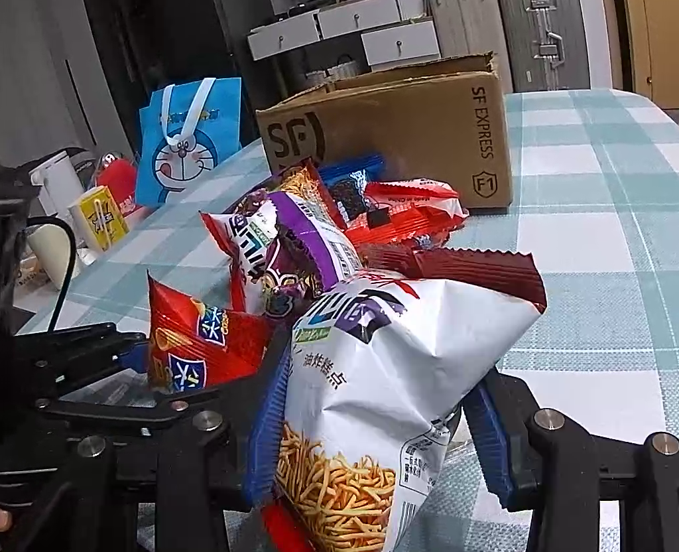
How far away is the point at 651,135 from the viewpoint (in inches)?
14.77

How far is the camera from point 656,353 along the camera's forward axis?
16.9cm

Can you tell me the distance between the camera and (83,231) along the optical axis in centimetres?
73.0

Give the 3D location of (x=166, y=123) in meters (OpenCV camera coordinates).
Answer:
(-0.402, -0.336, 0.821)

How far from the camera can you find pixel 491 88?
265 mm

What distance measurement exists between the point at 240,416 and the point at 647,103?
71.0cm

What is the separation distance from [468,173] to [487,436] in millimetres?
273

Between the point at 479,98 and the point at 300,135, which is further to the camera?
the point at 300,135

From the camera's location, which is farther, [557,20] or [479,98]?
[557,20]

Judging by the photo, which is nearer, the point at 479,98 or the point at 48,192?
the point at 479,98

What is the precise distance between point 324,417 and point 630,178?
385mm

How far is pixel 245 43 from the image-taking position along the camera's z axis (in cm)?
245.7

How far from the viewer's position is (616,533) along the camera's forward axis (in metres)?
0.11

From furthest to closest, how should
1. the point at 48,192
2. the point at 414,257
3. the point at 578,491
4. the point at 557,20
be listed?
1. the point at 557,20
2. the point at 48,192
3. the point at 414,257
4. the point at 578,491

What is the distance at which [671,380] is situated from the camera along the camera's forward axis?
15.2 centimetres

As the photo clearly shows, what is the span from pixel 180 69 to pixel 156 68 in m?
0.31

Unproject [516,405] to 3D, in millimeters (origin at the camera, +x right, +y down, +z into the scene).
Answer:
(39, 30, 83)

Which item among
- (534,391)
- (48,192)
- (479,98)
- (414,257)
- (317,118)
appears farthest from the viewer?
(48,192)

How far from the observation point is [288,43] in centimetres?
224.8

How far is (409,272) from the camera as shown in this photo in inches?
4.42

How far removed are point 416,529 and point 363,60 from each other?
2485 mm

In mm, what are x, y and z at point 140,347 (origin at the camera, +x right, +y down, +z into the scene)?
(-131, 49, 243)

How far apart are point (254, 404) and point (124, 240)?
1.885 ft
